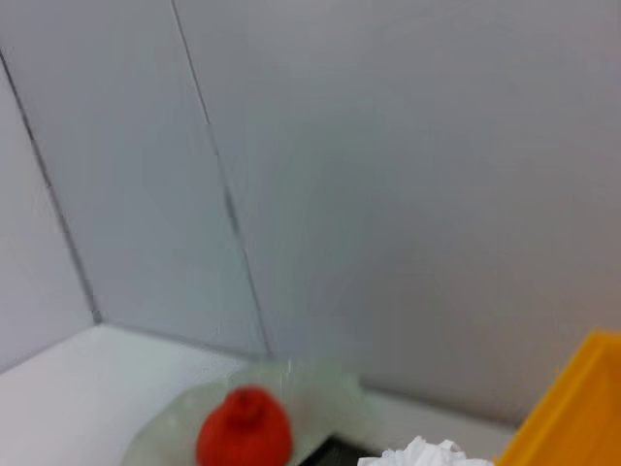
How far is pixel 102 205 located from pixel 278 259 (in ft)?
1.091

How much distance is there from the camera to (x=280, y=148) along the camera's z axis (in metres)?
0.571

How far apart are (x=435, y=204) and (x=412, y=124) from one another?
6.8 centimetres

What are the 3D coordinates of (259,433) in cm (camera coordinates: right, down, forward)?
(-4.9, 16.8, 49.9)

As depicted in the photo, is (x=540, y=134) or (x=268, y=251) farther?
(x=268, y=251)

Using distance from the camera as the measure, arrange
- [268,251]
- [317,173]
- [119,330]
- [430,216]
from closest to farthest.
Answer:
[430,216], [317,173], [268,251], [119,330]

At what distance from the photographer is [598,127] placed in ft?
1.272

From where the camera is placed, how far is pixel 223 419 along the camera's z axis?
1.662 ft

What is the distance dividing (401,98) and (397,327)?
0.713ft

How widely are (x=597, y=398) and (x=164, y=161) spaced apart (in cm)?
52.1

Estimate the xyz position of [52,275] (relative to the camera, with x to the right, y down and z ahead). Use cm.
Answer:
(-40.9, 6.3, 91.7)

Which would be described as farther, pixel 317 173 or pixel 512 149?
pixel 317 173

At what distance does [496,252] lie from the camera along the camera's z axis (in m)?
0.466

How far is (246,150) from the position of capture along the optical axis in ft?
1.979

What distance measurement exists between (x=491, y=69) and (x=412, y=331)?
24.8cm

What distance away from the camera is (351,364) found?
622 mm

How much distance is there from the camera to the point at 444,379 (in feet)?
1.795

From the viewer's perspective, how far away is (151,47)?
639 millimetres

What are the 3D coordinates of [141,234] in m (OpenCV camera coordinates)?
(-0.237, 0.000, 0.794)

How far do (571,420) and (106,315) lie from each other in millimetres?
784

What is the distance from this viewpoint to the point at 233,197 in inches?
25.32

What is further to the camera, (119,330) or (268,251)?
(119,330)

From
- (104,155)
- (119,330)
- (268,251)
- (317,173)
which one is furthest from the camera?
(119,330)
